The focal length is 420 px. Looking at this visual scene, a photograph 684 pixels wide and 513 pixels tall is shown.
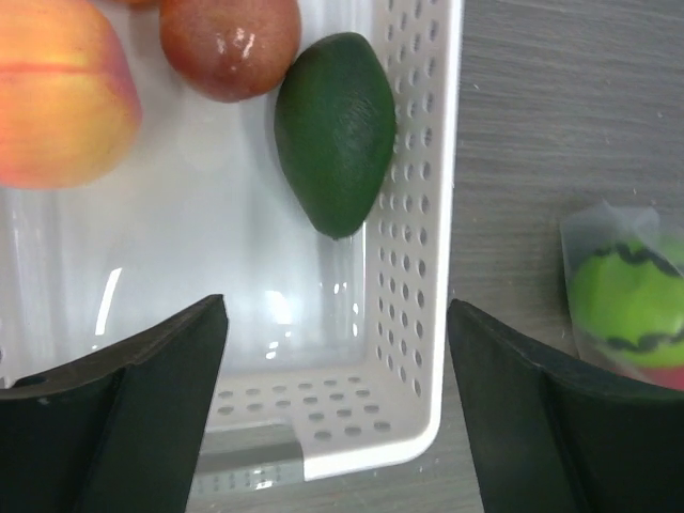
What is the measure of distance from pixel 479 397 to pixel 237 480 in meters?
0.11

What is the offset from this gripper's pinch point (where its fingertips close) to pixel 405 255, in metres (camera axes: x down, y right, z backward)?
(-0.018, 0.034, -0.062)

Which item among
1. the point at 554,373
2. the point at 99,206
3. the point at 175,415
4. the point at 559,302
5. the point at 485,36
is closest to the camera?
the point at 554,373

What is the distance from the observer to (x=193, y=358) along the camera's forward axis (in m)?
0.12

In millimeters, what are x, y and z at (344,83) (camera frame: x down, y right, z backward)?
(-77, 1, -184)

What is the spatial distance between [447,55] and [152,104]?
0.15m

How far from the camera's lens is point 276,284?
0.25 m

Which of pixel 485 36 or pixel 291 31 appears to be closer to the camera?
pixel 291 31

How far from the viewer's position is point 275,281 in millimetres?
247

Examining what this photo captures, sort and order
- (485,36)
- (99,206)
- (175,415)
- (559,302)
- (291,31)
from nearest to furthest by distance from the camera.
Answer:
(175,415) < (291,31) < (99,206) < (485,36) < (559,302)

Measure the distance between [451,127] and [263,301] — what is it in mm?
142

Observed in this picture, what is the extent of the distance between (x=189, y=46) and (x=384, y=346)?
178 mm

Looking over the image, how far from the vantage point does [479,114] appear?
26.7 cm

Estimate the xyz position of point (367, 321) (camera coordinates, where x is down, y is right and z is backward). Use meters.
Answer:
(0.039, 0.016, -0.263)

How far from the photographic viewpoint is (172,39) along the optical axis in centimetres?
17.5

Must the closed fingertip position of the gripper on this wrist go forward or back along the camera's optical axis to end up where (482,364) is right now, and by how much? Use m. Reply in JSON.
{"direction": "back", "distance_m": 0.036}

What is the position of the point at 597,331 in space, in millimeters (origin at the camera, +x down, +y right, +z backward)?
(46, 160, -260)

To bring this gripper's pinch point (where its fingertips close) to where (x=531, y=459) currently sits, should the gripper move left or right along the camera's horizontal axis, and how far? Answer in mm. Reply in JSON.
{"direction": "right", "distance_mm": 41}

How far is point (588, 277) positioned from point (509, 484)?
0.22 metres

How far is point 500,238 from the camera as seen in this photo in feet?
0.94

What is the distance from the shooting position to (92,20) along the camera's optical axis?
0.15 meters

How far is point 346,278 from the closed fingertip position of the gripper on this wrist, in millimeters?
109

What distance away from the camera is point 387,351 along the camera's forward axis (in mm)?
236

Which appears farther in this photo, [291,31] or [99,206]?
[99,206]

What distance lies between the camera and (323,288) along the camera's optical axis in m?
0.26

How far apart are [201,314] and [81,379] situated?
1.96 inches

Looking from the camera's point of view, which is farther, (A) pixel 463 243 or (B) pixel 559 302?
(B) pixel 559 302
